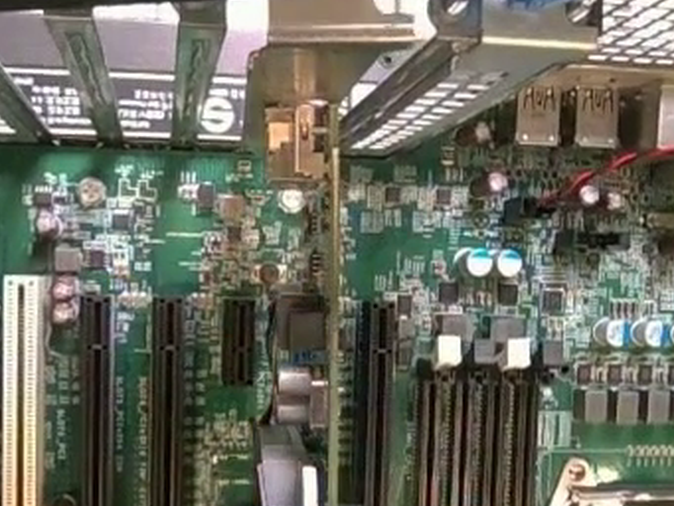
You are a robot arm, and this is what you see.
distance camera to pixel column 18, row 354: 20.4 centimetres
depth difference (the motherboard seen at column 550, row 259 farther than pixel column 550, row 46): 11.6 centimetres
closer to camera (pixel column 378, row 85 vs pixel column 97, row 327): Pixel column 378, row 85
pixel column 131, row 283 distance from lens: 22.2 centimetres
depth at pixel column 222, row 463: 22.5 centimetres
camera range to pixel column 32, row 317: 20.5 centimetres
